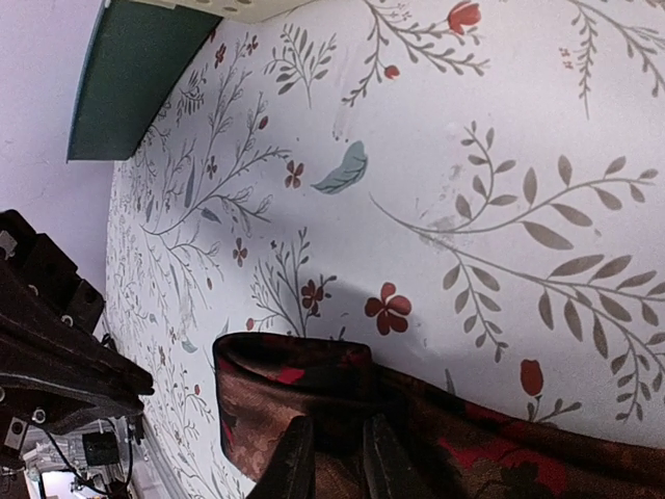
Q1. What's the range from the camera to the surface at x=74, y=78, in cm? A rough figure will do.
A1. About 44 cm from the camera.

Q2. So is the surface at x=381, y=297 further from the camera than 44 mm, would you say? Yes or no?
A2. Yes.

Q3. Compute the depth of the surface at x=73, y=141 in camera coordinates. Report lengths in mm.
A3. About 291 mm from the camera.

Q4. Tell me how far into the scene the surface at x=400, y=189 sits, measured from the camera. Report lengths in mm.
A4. Roughly 105 mm from the viewpoint.

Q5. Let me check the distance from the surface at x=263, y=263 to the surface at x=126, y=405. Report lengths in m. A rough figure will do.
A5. Close to 0.09 m.

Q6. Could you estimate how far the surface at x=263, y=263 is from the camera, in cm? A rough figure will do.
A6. Roughly 16 cm from the viewpoint.

